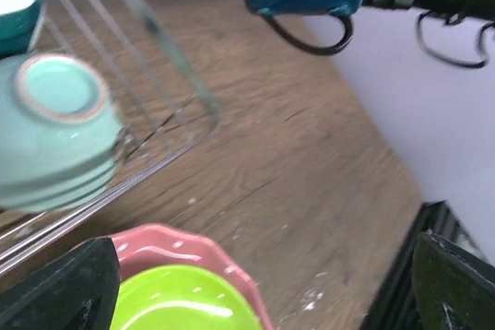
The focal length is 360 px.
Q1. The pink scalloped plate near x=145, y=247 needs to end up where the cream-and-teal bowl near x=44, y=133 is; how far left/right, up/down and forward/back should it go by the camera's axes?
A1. 1.8 in to the left, 3.3 in up and 1.9 in back

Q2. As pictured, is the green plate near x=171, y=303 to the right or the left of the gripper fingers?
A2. left

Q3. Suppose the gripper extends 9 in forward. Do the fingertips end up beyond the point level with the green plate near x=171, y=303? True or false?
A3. true

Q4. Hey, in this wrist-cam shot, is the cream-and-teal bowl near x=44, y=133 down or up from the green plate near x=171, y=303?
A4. up

